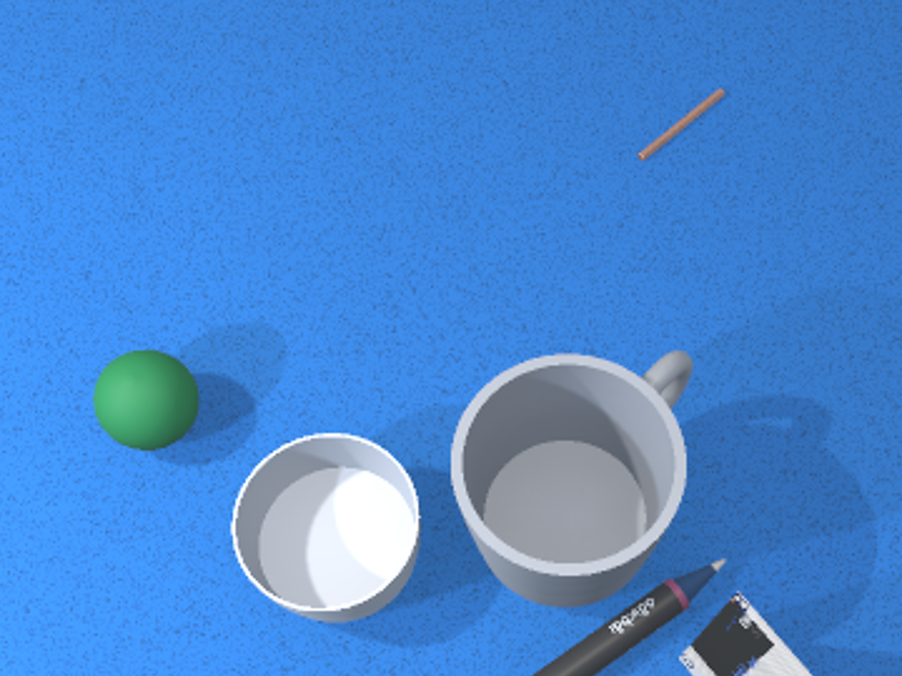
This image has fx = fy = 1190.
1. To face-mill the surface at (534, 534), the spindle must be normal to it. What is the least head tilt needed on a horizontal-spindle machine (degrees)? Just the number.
90
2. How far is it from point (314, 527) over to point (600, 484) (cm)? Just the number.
12.2
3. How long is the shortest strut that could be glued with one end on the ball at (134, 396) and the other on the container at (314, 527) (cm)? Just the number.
4.3
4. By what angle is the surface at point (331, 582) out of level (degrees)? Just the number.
0
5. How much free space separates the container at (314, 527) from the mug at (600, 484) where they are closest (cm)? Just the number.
1.8
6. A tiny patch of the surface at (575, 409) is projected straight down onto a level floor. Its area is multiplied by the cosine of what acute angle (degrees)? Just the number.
85
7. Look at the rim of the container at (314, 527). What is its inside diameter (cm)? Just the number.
7.1
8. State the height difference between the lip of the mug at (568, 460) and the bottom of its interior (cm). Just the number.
6.7
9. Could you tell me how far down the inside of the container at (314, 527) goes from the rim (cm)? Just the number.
2.9
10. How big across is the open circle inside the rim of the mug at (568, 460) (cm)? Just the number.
7.9
